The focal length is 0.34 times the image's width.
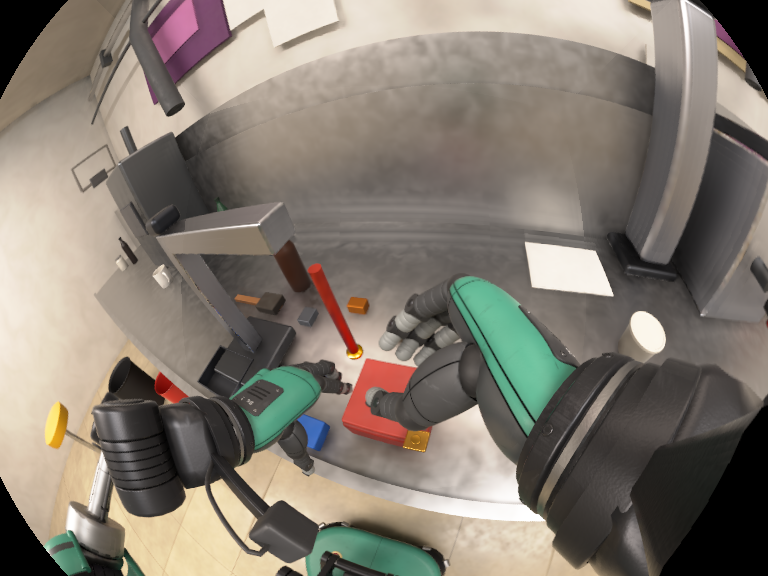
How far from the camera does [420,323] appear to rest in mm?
196

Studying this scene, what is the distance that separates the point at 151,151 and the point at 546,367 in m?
1.617

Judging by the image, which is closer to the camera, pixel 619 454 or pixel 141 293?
pixel 619 454

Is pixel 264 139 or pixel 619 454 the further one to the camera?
pixel 264 139

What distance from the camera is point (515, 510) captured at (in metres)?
0.269

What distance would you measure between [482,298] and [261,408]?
0.599ft

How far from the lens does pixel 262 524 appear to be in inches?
2.76

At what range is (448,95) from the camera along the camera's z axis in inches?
22.84

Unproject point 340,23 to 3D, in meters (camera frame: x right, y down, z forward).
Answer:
(-0.190, -1.154, 0.687)

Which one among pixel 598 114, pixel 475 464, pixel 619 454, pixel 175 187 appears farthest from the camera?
pixel 175 187

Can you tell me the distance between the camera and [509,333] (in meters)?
0.084

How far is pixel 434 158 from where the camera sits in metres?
0.743

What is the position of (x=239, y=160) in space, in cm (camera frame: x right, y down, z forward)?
(-65.7, -58.0, 94.6)

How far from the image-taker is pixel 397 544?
0.617 m

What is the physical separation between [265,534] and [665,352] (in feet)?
2.762

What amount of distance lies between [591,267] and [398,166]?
71.1cm

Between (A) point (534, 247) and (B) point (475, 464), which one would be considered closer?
(B) point (475, 464)

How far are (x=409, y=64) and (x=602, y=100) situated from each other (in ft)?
1.917

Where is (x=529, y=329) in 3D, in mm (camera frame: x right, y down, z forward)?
(54, 15, 85)

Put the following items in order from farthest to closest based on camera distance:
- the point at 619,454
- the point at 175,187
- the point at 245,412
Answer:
1. the point at 175,187
2. the point at 245,412
3. the point at 619,454

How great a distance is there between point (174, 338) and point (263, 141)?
0.847 meters

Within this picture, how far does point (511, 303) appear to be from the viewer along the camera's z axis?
0.341 feet

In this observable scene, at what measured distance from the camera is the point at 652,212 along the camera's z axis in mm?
440
